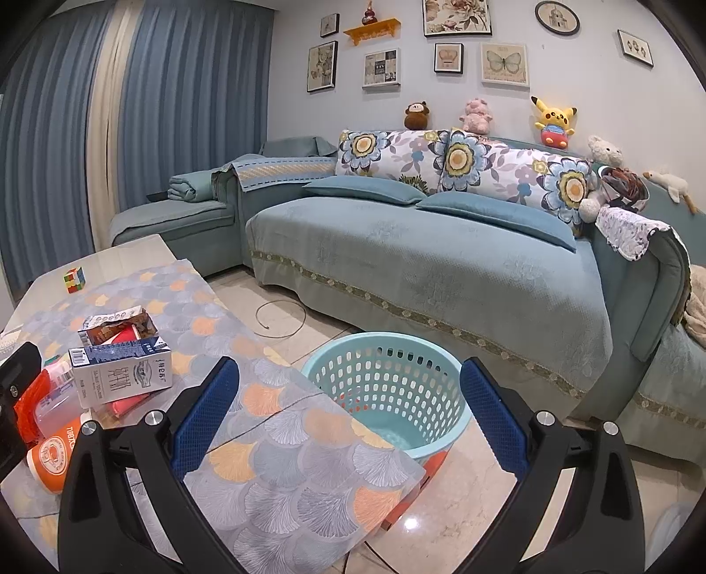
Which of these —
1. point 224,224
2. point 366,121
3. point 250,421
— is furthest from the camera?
point 366,121

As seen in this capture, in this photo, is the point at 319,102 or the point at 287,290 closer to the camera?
the point at 287,290

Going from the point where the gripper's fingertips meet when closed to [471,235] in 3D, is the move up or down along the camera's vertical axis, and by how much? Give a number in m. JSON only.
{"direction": "up", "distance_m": 0.199}

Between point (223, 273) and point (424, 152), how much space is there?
1.327 meters

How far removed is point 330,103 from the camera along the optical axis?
5.788ft

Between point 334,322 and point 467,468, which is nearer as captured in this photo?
point 467,468

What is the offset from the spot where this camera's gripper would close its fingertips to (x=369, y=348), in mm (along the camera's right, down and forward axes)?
(29, 79, 377)

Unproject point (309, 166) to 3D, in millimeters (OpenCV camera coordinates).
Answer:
(-257, -704, 1461)

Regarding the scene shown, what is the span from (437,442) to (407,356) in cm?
22.0

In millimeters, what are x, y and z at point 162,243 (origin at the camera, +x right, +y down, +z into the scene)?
(-717, -164, 833)

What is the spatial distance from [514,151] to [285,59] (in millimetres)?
2250

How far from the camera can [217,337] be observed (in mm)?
363

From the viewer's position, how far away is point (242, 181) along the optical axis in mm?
1172

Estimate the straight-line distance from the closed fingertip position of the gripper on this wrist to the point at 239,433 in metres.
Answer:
0.182

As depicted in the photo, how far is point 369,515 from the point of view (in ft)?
0.532

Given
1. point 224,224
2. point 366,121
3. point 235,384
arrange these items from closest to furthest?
point 235,384
point 224,224
point 366,121

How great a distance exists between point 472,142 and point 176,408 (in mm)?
1372

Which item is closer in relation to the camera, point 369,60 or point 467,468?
point 467,468

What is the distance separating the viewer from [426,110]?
133.7 centimetres

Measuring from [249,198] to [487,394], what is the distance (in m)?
1.373

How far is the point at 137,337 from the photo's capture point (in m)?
0.278

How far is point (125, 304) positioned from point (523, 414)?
2.077 ft

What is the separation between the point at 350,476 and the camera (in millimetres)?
194

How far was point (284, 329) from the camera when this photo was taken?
1065 mm

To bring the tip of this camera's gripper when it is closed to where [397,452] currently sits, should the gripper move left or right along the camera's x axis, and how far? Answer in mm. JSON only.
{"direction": "right", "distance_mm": 41}

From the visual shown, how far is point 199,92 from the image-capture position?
165.2 cm

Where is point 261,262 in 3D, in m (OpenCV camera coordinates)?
(-0.454, -0.124, 1.300)
